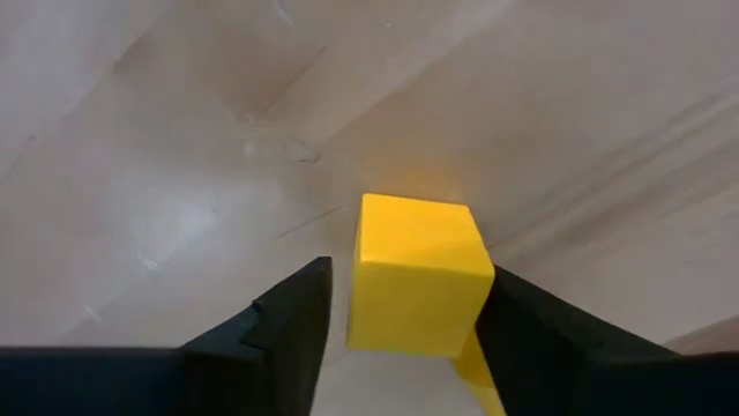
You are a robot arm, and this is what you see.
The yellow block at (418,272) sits 3.0 cm from the gripper's fingertips.
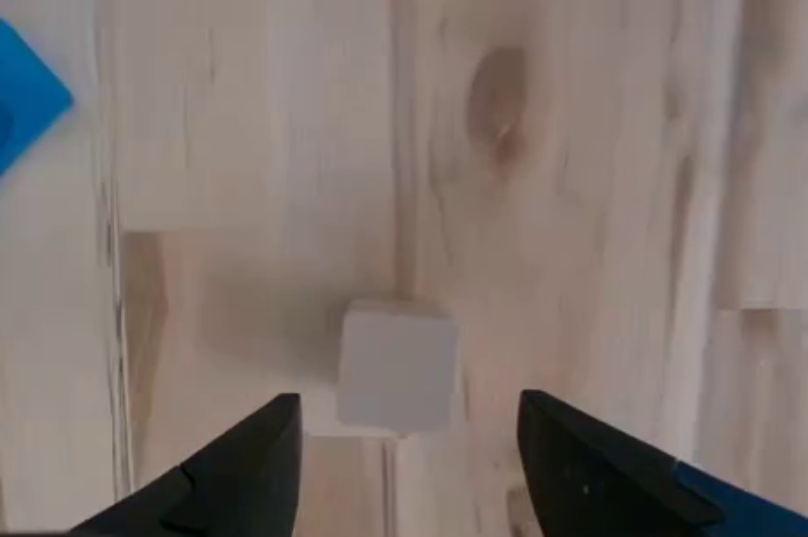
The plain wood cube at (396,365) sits 3.8 cm from the gripper's fingertips.
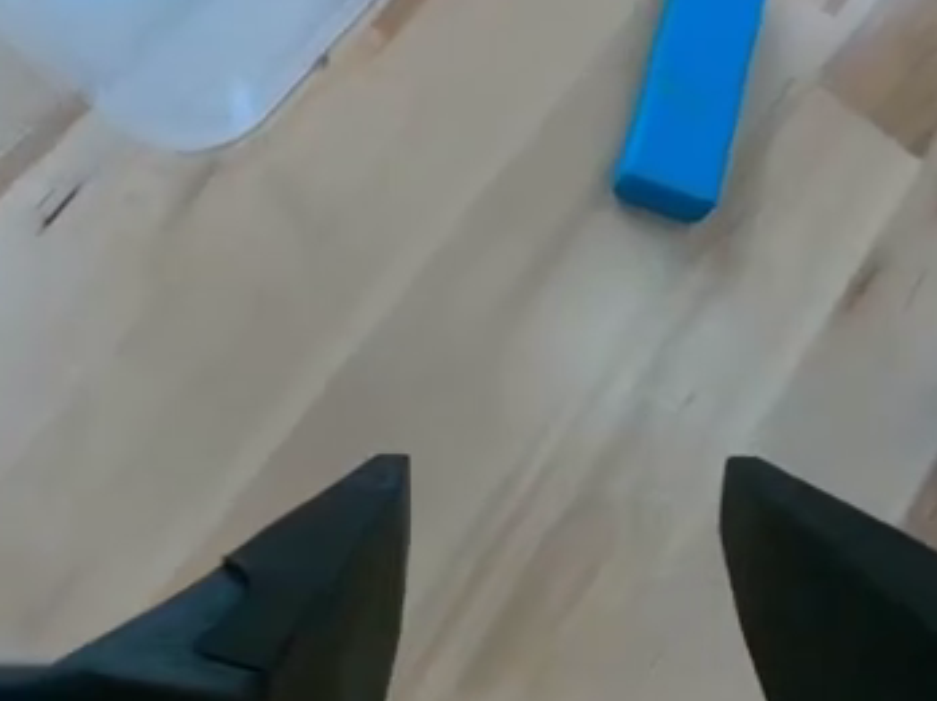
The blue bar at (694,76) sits 14.8 cm from the gripper's fingertips.
